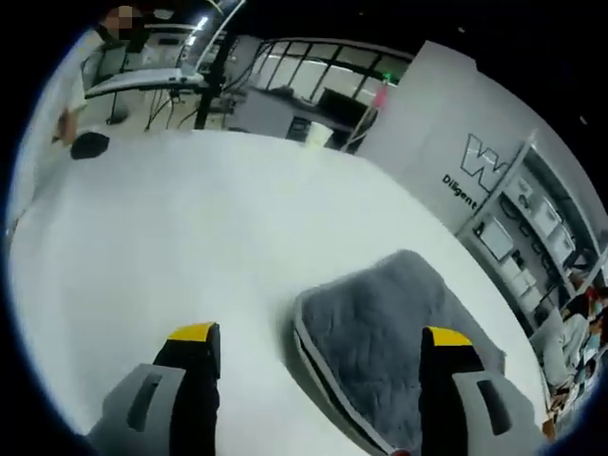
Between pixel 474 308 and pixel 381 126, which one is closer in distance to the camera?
pixel 474 308

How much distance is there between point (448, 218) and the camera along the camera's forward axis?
202.3 centimetres

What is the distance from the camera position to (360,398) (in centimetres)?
11.9

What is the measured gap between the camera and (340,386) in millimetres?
122

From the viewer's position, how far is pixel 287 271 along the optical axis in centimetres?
20.6

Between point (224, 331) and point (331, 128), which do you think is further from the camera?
point (331, 128)

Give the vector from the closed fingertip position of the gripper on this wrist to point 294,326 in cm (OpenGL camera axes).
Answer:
(-3.0, -2.3, -3.4)

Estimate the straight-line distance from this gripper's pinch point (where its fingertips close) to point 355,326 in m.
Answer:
0.064

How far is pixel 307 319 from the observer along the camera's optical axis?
15.7 centimetres

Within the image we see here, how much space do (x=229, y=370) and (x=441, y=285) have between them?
1.191 ft

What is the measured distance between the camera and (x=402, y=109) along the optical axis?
1.931 meters

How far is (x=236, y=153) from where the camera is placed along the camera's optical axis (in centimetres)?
35.5

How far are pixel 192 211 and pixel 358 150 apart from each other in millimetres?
2611

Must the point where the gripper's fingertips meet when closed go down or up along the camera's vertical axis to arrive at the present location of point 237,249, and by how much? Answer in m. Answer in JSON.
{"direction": "up", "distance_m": 0.042}

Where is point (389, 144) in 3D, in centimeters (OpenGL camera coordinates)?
(92.7, 114.6, -219.6)

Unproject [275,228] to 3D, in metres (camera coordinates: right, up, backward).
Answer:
(-0.049, 0.010, -0.247)

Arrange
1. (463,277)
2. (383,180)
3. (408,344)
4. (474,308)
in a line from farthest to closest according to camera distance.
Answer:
(383,180) → (463,277) → (474,308) → (408,344)

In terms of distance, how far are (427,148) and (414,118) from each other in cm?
41.0

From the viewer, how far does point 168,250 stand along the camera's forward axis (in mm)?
153

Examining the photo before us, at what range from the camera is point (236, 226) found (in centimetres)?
21.8

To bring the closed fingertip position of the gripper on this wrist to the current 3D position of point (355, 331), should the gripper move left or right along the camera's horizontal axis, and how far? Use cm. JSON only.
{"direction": "right", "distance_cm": 2.7}

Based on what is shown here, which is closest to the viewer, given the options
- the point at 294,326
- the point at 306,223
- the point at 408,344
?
the point at 294,326

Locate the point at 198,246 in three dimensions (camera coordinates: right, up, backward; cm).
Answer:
(-11.6, -1.0, -17.4)

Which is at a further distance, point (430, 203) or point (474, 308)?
point (430, 203)

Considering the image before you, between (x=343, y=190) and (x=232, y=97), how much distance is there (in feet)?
10.573

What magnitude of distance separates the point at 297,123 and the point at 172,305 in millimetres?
2079

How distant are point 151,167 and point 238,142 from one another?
234 millimetres
